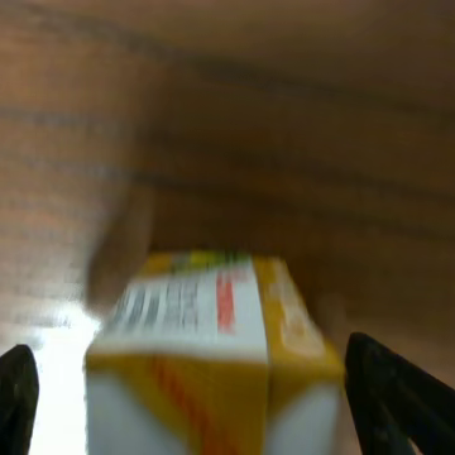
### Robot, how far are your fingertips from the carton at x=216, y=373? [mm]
Estimated at 40mm.

